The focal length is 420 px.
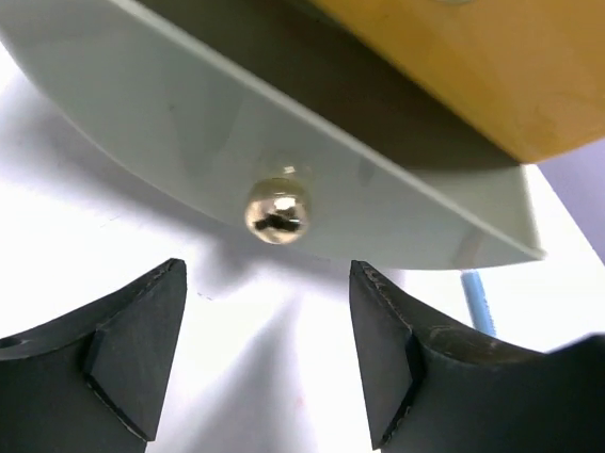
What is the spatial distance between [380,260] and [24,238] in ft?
0.472

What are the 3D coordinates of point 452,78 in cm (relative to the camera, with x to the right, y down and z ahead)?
(5.8, -5.7, 16.2)

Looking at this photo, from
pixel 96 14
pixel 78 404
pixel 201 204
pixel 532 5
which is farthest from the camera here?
pixel 201 204

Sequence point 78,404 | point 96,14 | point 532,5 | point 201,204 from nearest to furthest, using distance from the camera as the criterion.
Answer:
point 78,404
point 96,14
point 532,5
point 201,204

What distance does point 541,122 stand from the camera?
18.0cm

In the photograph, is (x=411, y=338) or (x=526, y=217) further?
(x=526, y=217)

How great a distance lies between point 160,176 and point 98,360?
0.289ft

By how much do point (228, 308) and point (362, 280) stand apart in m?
0.084

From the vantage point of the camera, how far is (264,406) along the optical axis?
0.598 feet

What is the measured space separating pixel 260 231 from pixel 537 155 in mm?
139

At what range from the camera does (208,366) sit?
0.174m

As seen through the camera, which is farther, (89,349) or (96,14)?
(96,14)

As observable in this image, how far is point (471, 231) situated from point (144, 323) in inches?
4.81

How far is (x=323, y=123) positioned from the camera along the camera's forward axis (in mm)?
126

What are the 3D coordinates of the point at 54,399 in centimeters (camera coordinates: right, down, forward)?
(-3.9, 2.7, 6.4)

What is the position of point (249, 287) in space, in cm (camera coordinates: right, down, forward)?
(-2.5, 2.9, 19.8)

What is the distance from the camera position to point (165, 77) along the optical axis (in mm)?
114

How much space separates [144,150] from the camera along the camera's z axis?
142 millimetres

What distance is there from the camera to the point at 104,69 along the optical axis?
114mm

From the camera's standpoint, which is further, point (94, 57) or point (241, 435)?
point (241, 435)

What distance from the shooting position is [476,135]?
0.201 m

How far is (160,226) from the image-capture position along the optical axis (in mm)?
181

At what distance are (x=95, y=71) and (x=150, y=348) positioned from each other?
79 mm
